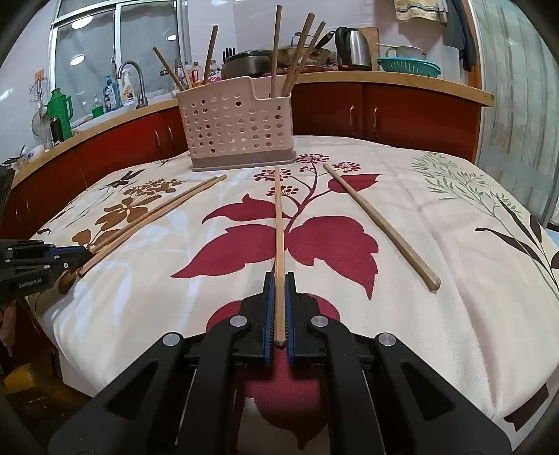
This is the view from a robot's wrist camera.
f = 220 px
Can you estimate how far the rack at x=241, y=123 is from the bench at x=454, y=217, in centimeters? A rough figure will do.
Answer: The distance is about 31 cm.
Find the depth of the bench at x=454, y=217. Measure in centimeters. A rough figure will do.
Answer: Estimated at 18 cm.
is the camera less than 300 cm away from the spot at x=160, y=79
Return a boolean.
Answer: true
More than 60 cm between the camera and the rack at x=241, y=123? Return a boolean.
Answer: false
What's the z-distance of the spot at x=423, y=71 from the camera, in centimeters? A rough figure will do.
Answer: It's roughly 56 cm from the lens.
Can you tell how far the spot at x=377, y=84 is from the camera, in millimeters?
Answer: Approximately 505 mm.
